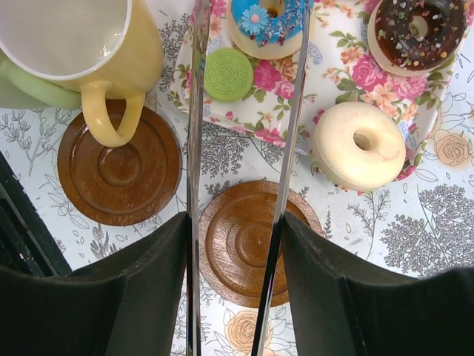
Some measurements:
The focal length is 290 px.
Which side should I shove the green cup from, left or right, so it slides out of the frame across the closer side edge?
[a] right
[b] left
a

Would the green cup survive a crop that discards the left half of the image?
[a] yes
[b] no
b

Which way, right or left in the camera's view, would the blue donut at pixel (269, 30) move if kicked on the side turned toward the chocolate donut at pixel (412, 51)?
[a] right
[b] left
b

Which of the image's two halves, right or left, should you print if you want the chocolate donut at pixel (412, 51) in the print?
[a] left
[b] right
b

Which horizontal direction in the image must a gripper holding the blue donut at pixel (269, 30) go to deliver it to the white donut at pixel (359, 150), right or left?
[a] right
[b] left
a

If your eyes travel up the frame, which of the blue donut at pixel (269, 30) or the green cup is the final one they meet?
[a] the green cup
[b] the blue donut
b

